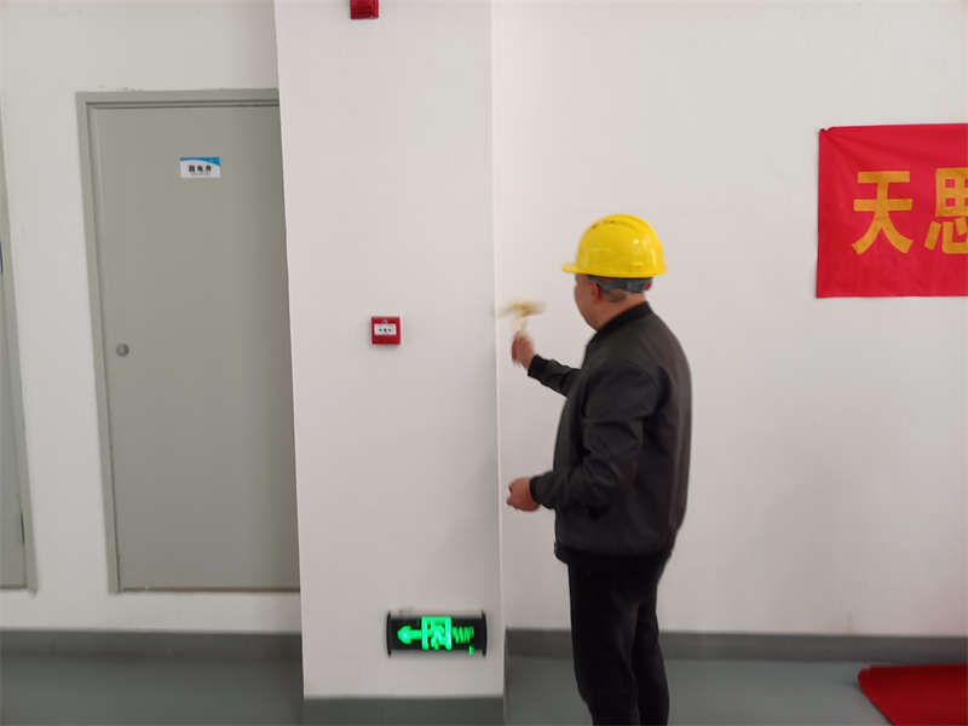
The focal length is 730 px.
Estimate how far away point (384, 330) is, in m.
2.45
